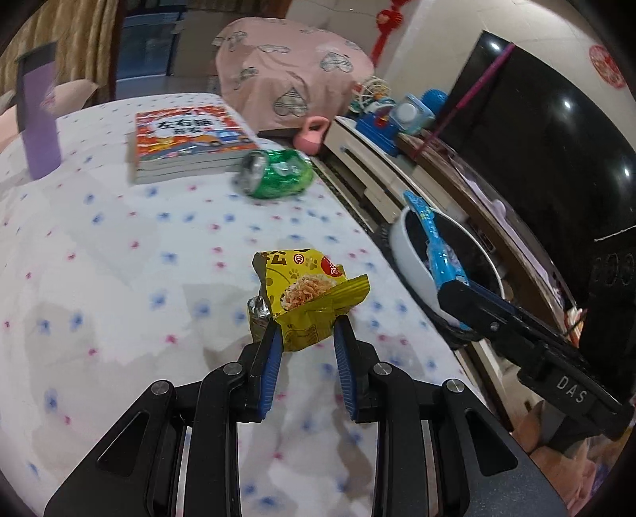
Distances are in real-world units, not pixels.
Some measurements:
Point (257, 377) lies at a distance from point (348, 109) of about 156.2 cm.
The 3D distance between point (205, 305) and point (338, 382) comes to 11.7 cm.
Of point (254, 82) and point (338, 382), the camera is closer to point (338, 382).
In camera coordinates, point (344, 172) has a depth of 133.2 cm.
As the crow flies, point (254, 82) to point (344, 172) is 72.2 cm.
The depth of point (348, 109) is 127.7 cm.
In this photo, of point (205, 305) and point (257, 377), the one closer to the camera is point (257, 377).
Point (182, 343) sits 14.9 cm from the camera.
